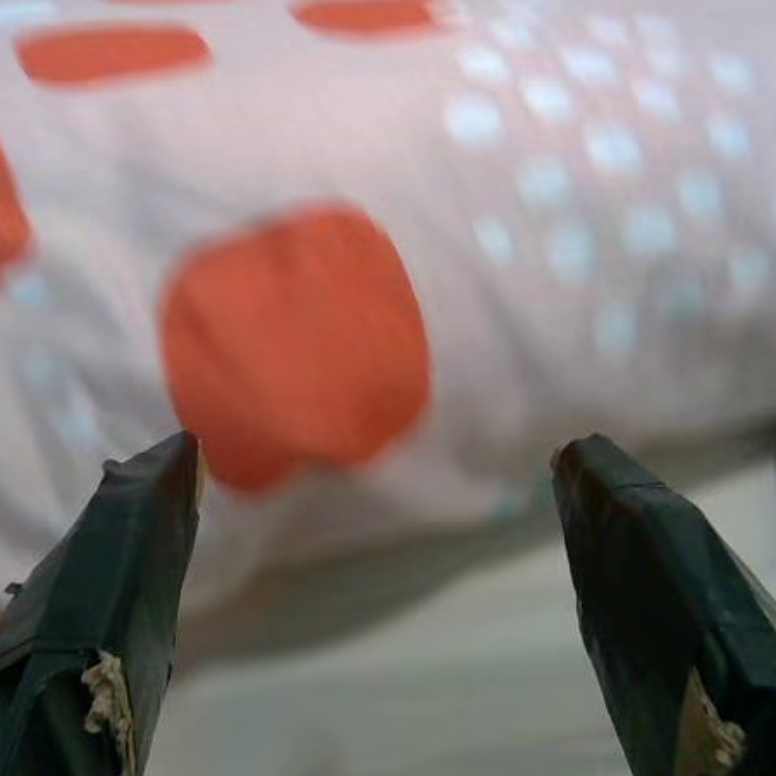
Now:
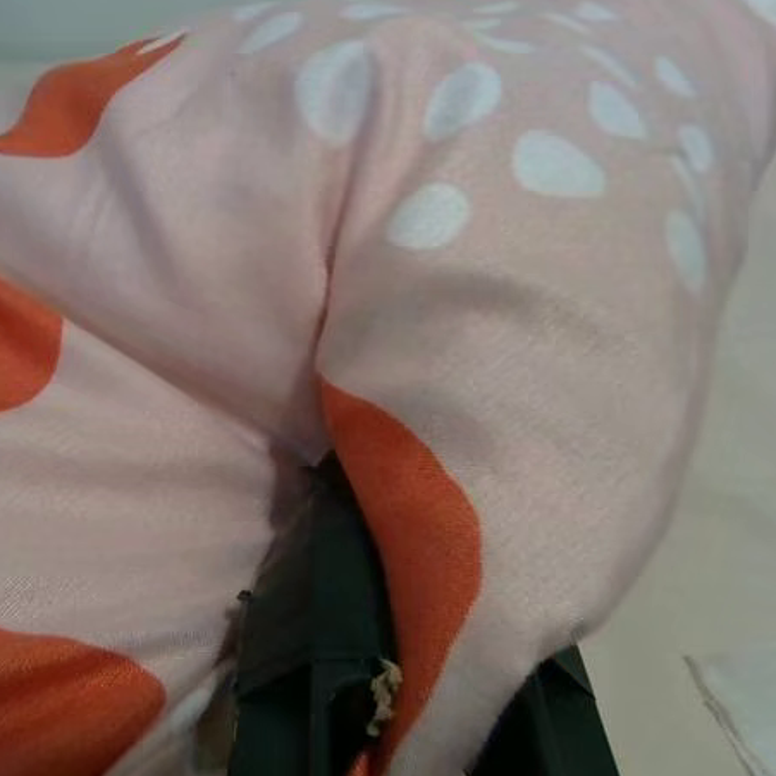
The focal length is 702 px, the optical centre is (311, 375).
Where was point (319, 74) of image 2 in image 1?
out of view
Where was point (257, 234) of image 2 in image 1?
out of view
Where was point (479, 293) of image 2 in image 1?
out of view
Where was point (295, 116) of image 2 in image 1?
out of view
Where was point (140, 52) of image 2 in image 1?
out of view
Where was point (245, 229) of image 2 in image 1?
out of view
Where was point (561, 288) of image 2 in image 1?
out of view
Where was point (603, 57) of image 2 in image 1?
out of view
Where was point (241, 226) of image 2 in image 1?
out of view
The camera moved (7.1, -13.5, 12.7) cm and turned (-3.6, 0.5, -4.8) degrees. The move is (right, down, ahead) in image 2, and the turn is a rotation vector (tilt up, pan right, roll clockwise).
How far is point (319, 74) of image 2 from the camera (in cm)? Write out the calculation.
Match in image 1: out of view, so can't triangulate
Estimated depth: about 11.0 cm
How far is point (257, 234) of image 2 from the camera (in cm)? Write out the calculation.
Match in image 1: out of view, so can't triangulate
Estimated depth: about 10.1 cm
